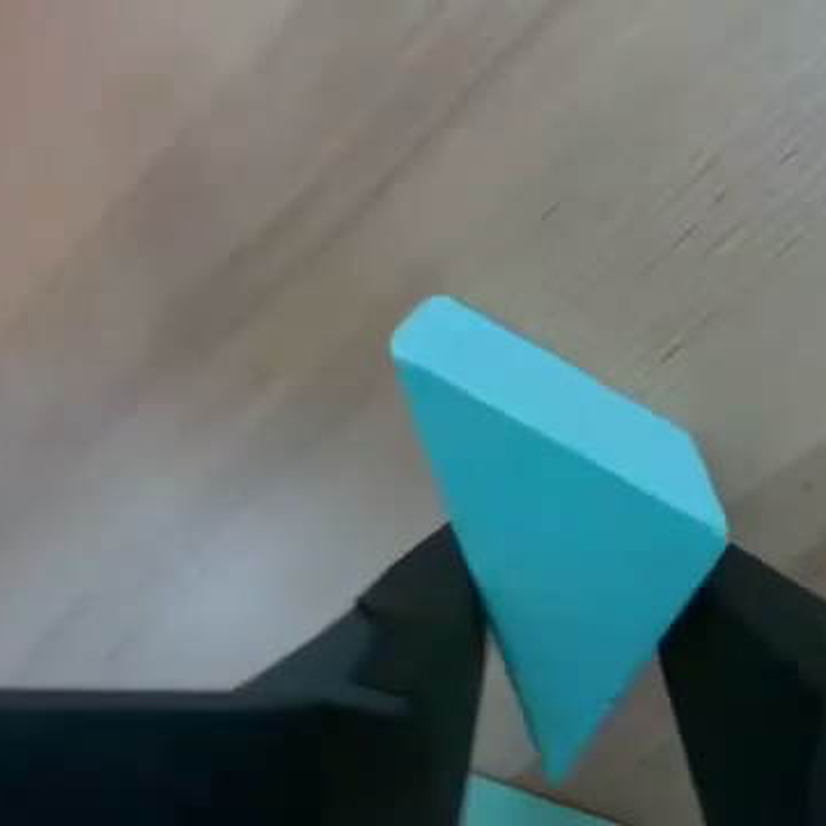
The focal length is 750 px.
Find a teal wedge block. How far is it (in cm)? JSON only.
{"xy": [551, 492], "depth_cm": 8.0}
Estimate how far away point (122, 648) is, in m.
0.13
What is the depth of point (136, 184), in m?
0.10
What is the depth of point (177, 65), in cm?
9.6
